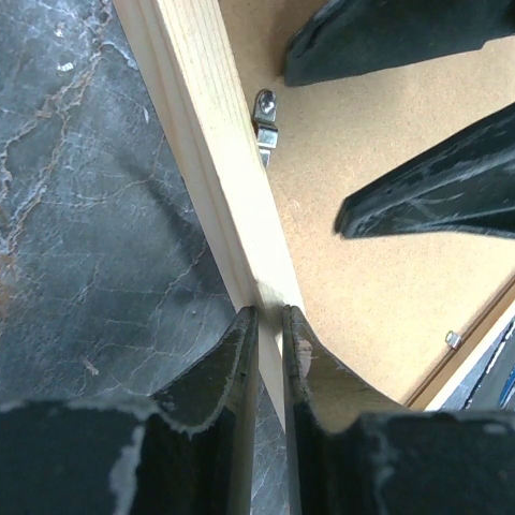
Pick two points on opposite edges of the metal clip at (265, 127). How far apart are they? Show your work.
Physical size ≈ 2.1 cm
Endpoints: (263, 89), (267, 163)
Apparent size = √((267 − 263)² + (163 − 89)²) = 74 px
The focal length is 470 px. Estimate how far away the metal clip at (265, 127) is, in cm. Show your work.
Depth = focal length × physical size ÷ apparent size = 470 × 2.1 ÷ 74 = 13.3 cm
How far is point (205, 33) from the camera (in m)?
0.101
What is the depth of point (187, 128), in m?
0.115
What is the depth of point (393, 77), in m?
0.167
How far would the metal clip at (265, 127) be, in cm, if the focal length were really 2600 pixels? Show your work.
Depth = focal length × physical size ÷ apparent size = 2600 × 2.1 ÷ 74 = 73.8 cm
